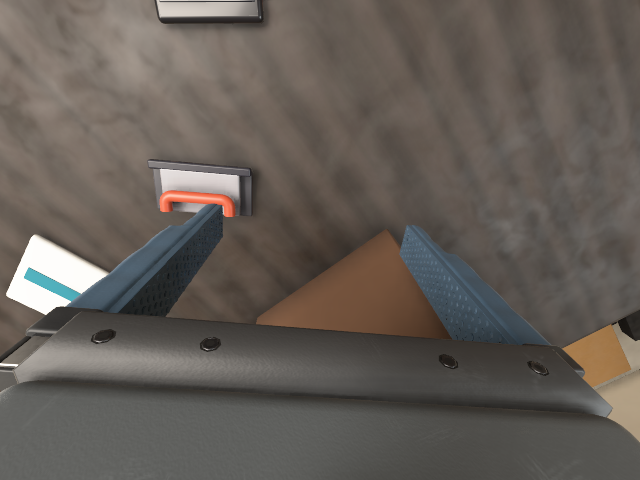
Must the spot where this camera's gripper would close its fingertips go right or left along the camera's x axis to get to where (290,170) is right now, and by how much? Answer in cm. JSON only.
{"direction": "left", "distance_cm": 2.4}

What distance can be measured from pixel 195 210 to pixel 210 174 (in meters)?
0.04

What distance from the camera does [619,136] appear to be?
27.1cm

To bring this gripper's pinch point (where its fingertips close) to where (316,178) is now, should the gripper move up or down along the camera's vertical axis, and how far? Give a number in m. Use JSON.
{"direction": "up", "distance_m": 0.052}

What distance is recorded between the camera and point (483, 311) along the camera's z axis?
0.12 meters

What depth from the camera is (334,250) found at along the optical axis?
309 millimetres

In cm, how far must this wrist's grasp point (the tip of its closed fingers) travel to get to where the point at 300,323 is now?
10.3

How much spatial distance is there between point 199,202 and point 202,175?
25 mm

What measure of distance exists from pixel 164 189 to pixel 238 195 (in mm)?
66

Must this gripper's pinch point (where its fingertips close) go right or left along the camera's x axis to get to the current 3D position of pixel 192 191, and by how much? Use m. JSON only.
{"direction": "left", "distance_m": 0.113}

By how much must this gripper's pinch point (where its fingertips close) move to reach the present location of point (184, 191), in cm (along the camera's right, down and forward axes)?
(-11.6, -3.6, 4.9)

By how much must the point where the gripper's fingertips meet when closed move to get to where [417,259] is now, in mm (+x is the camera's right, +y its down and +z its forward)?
(65, 19, -25)

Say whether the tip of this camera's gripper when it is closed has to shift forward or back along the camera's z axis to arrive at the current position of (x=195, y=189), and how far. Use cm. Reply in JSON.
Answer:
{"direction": "forward", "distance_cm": 5.8}

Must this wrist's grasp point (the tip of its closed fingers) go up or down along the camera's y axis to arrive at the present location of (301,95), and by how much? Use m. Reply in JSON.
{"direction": "up", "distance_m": 0.117}

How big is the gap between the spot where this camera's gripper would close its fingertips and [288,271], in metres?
0.12

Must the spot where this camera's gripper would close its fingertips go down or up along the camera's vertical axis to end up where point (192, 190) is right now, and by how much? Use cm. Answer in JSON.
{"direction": "up", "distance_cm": 3.8}

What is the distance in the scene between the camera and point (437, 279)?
0.510ft

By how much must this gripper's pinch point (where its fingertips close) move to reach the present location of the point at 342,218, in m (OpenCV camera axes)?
(0.026, -0.015, 0.087)

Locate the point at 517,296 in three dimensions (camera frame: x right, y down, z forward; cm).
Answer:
(23.0, 6.6, 34.0)

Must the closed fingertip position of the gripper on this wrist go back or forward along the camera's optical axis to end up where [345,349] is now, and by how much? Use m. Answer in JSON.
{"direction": "back", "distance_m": 0.135}
